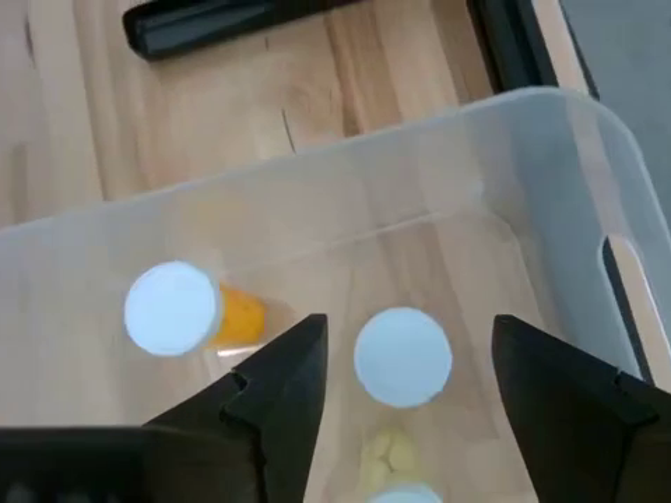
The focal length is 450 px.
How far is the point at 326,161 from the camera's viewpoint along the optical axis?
120mm

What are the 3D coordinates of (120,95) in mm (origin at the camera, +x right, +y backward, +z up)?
(-97, -214, 71)

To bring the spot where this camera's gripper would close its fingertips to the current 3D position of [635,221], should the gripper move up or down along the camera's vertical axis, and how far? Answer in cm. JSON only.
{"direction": "up", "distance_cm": 2.7}

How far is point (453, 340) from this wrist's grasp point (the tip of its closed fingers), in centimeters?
8.1

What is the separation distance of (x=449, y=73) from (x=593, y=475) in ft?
0.580

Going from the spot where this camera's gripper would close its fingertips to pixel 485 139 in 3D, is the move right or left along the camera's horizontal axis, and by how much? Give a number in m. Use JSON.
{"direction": "right", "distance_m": 0.022}

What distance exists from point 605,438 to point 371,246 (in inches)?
5.34

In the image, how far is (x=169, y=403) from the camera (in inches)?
7.52

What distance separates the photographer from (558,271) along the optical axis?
6.80 inches

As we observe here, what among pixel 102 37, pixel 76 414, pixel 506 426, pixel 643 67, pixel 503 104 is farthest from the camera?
pixel 643 67

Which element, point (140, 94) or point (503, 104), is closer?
point (503, 104)

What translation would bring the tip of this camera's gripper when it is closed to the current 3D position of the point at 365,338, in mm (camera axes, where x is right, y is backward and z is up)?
(-12, -13, -4)

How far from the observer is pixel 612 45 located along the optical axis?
0.931 m

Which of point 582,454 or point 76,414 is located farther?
point 76,414

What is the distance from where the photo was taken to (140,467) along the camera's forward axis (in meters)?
0.036

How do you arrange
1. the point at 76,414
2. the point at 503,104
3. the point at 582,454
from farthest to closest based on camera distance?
the point at 76,414, the point at 503,104, the point at 582,454

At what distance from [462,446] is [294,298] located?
90mm

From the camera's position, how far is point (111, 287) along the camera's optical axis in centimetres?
20.1

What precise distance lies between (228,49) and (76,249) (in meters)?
0.123

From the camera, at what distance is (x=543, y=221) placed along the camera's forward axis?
17.8cm

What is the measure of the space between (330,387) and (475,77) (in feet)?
0.487

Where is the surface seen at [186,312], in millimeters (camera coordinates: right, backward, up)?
(-40, -127, -17)

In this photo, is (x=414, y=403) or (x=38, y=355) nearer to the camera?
(x=414, y=403)

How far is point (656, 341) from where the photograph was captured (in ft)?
0.520

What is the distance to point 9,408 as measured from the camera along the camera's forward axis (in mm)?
198

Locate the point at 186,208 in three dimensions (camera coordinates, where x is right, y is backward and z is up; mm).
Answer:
(-41, -129, 12)

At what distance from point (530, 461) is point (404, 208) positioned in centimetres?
12.4
